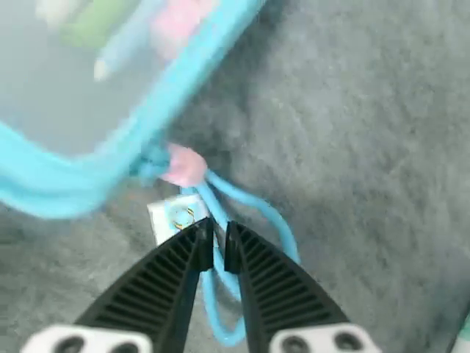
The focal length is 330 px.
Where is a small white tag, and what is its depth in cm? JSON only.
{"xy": [173, 213], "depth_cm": 17.6}
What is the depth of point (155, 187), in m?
0.18
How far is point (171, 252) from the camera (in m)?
0.11
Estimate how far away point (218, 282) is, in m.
0.17
